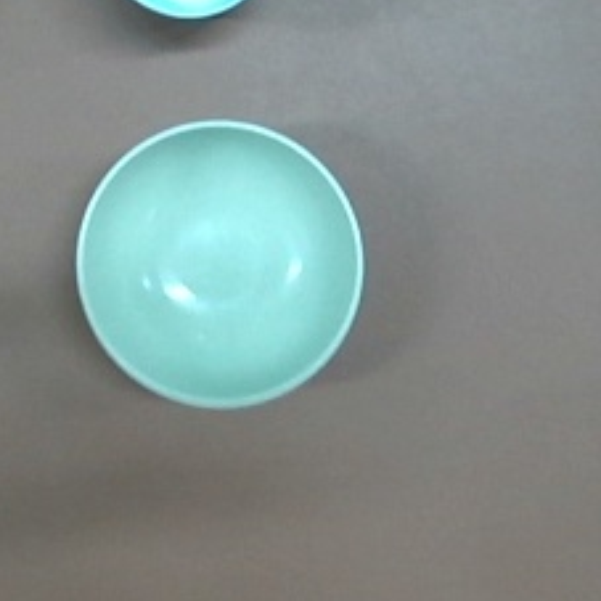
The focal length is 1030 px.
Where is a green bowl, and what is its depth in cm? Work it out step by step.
Location: (221, 252)
Opposite edges: (78, 264), (361, 264)
Size in pixels = 361 − 78 = 283 px
True size ≈ 13.5 cm
Depth = focal length × true size ÷ size in pixels = 1030 × 13.5 ÷ 283 = 49.1 cm
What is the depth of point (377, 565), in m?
0.577
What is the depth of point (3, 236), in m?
0.533
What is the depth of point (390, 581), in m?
0.580
